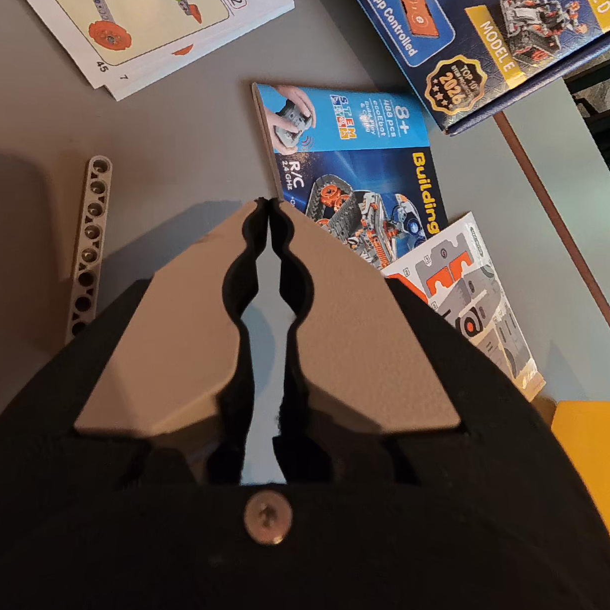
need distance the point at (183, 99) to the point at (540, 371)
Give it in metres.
0.299 metres
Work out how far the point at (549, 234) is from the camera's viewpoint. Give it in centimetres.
35.0 centimetres
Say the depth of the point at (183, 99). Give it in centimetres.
15.7 centimetres
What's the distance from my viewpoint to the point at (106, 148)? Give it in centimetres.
13.8 centimetres
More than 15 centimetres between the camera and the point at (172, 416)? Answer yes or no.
No
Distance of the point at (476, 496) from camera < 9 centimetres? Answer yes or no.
Yes
